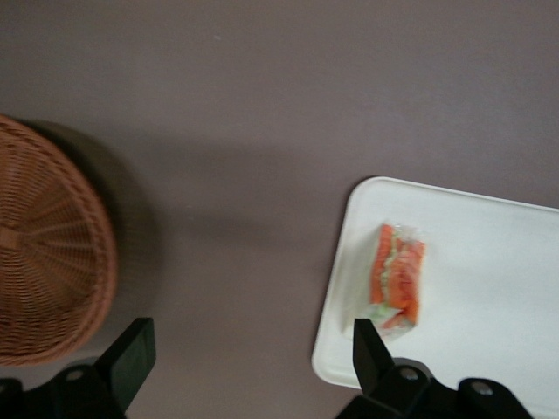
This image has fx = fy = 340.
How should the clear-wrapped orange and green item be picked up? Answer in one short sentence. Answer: Grip it gently around its sides so that it isn't crushed and the wrapping doesn't tear.
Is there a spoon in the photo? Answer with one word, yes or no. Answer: No
hmm, the tray seen at <489, 253>... left of my hand or right? Tell me briefly. Answer: Going by the photo, right.
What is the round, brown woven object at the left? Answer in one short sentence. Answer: It is a wicker basket.
how much further forward from the gripper tips to the tray seen at <489, 253>
Tell me briefly. Answer: 212 millimetres from the fingertips.
can u tell if the basket seen at <48, 263> is left or right of gripper
Tell me briefly. Answer: Left!
